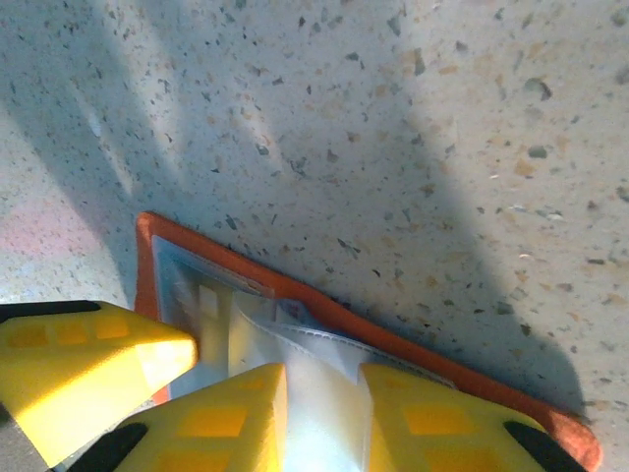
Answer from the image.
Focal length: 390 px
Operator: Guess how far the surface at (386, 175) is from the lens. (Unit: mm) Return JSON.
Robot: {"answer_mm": 84}
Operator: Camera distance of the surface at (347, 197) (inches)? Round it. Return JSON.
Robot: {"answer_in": 4}
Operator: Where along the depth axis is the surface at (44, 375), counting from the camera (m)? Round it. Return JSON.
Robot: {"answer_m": 0.10}
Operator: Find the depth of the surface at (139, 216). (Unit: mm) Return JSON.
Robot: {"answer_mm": 142}
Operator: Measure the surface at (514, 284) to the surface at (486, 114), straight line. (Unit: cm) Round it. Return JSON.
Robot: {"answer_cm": 3}
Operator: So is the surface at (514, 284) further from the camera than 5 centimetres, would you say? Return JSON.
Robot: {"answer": true}
